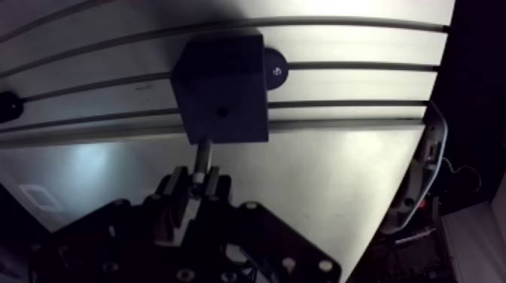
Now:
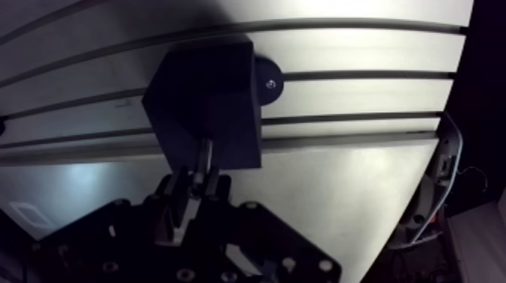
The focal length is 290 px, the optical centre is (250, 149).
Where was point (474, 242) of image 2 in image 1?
[467, 240]
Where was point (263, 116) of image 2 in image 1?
[269, 100]
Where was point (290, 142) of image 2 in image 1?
[292, 124]
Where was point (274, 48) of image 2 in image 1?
[281, 41]
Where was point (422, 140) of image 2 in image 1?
[410, 125]
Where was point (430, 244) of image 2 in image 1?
[424, 241]
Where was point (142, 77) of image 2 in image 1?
[164, 63]
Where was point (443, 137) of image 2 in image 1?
[429, 124]
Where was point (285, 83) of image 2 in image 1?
[290, 71]
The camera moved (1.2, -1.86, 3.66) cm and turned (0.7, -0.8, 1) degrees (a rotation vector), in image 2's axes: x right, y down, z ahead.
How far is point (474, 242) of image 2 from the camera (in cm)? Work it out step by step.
Same point in image 1: (467, 240)
Lens distortion: too large to triangulate
Depth: about 195.8 cm
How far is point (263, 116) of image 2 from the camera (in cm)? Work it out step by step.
Same point in image 1: (269, 100)
Lens distortion: small
Without the rotation = (269, 100) rotated by (-0.7, 0.8, -1) degrees = (272, 103)
Disparity in y = 103 - 116 = -13 px
Pixels from centre = 103 - 149 = -46 px
Depth = (focal length * move down - pixels from centre * move ahead) / disparity = (290 * (-1.86) - (-46) * 3.66) / (-13) = (-539.4 - (-168.36)) / (-13) = -371.04 / (-13) = 28.5 cm
